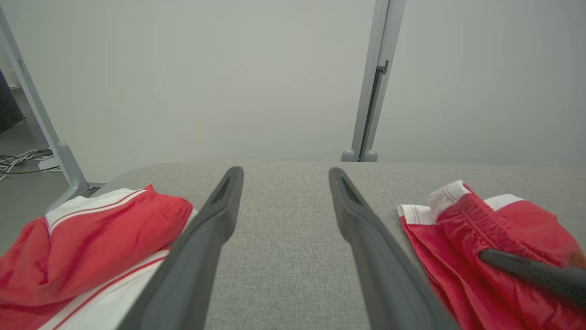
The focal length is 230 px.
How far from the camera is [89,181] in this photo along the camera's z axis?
2.589ft

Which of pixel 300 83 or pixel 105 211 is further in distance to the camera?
pixel 300 83

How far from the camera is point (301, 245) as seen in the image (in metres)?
0.232

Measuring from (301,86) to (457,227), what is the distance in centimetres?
49.5

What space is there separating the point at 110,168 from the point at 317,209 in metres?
0.816

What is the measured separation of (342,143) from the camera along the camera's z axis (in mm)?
686

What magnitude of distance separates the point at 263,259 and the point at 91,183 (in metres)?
0.909

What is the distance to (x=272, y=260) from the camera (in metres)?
0.217

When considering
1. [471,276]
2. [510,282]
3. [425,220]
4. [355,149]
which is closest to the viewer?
[510,282]

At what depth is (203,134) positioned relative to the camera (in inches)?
26.85

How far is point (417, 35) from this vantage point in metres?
0.535

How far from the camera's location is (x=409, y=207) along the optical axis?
259 millimetres

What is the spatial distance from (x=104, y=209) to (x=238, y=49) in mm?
480

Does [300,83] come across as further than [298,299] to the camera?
Yes

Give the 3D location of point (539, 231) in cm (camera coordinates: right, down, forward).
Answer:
(21.2, 6.2, 18.1)

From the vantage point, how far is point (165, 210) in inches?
8.57

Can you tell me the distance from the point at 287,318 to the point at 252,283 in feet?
0.138

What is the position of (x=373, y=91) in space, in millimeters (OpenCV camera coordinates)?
(224, -188, 620)

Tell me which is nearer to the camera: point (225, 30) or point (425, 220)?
point (425, 220)

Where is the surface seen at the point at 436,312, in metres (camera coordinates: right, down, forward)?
(0.033, 0.035, 0.050)

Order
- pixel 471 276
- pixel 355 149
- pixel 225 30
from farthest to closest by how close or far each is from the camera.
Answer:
pixel 355 149 > pixel 225 30 > pixel 471 276

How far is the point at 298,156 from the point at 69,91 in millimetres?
701

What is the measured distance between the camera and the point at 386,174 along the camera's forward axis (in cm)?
36.2
